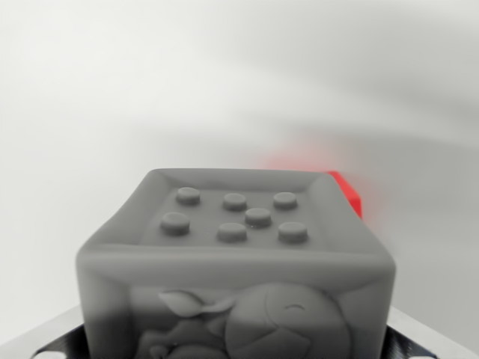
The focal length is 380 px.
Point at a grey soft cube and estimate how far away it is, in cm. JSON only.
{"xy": [218, 263], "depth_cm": 6.9}
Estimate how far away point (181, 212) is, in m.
0.088
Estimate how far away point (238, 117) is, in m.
0.229
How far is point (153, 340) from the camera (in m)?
0.075
